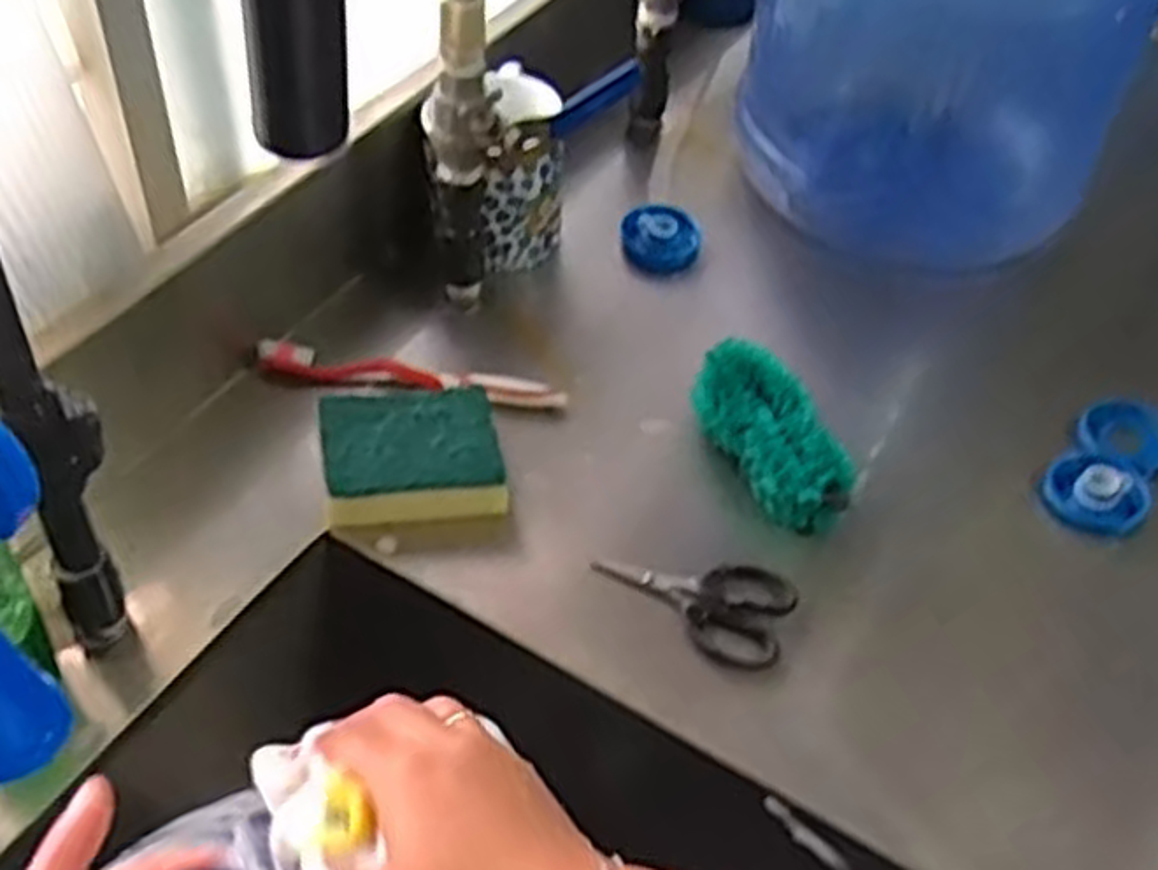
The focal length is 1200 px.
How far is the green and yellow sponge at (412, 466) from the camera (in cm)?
67.5
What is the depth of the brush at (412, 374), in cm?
72.5
